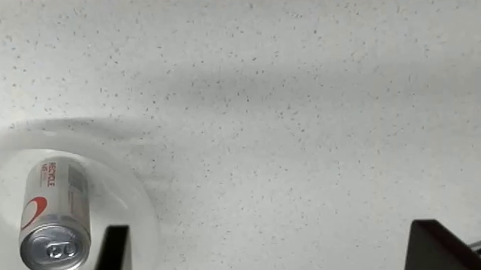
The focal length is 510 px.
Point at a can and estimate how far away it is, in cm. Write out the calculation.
Location: (56, 206)
Edge pixels: (22, 216), (89, 216)
Size in pixels = 89 − 22 = 67 px
Actual size ≈ 5.3 cm
Distance from the camera = focal length × actual size ÷ size in pixels = 510 × 5.3 ÷ 67 = 40.3 cm
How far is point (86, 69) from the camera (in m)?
0.440
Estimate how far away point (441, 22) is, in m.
0.467
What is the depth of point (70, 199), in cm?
42.5
